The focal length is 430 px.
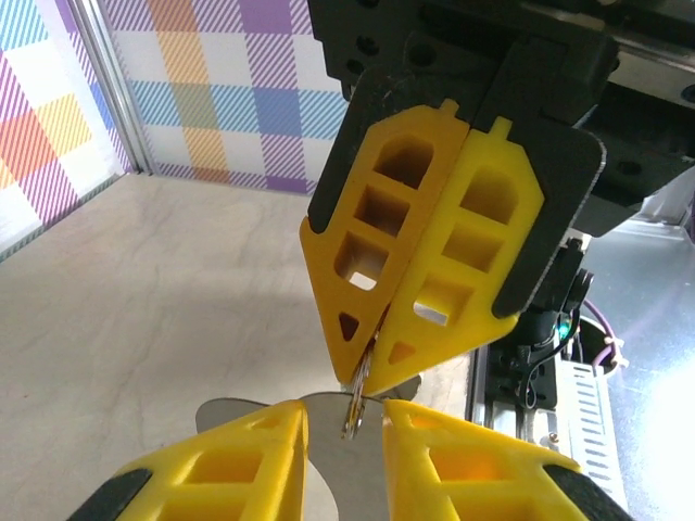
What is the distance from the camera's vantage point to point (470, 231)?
89 millimetres

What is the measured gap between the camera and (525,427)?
418 mm

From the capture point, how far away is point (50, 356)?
507 mm

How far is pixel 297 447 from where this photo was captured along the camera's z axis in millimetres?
78

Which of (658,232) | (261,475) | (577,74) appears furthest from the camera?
(658,232)

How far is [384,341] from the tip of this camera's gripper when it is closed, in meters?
0.02

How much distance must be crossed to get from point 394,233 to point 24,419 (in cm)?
51.6

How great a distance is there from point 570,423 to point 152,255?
595 mm

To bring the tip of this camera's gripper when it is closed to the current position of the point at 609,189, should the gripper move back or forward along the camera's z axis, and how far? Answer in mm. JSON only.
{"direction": "forward", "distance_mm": 29}

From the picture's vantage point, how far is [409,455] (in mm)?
68

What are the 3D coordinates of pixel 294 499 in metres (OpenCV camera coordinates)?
(-0.008, 0.042, 0.076)

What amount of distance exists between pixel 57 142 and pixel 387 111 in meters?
0.86

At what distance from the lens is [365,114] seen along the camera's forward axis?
0.305ft

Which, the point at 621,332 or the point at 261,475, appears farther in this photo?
the point at 621,332

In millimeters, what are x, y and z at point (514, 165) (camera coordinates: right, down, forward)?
(35, -20, 86)

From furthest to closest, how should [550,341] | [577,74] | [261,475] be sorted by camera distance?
1. [550,341]
2. [577,74]
3. [261,475]

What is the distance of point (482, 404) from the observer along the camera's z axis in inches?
17.21

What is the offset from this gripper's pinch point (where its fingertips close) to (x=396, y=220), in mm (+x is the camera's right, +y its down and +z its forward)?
(12, -45, 4)

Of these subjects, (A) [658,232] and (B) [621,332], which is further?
(A) [658,232]

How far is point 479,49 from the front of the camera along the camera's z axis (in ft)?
0.31

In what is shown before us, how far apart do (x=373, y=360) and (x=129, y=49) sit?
90.6 centimetres

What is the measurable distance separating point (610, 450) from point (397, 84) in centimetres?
44.5

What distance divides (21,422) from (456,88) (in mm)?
541

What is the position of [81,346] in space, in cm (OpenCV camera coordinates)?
(-31.7, 10.4, 51.6)

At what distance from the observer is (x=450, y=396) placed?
1.469ft

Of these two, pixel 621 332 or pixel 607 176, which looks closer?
pixel 607 176

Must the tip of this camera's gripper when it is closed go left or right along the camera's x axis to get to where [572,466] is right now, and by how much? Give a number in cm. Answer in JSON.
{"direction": "right", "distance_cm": 3.5}
